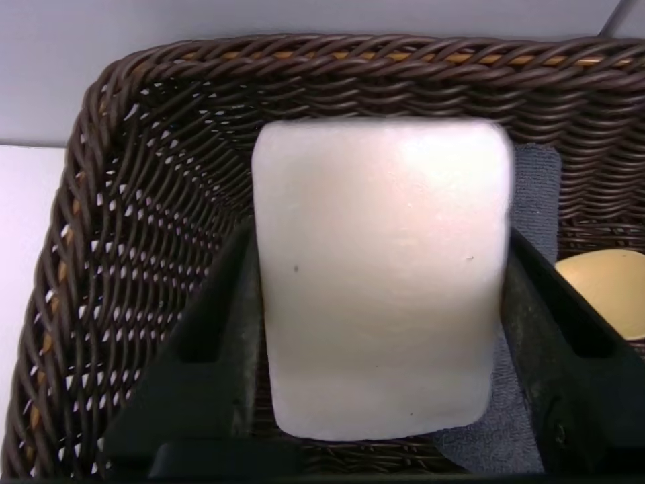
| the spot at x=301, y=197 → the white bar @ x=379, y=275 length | 2.7 cm |
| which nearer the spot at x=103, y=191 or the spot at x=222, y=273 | The spot at x=222, y=273 |
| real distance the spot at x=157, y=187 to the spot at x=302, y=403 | 11.4 cm |
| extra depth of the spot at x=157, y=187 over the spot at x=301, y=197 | 8.0 cm |
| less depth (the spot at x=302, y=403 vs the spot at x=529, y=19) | The spot at x=302, y=403 |
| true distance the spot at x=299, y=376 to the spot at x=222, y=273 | 3.5 cm |
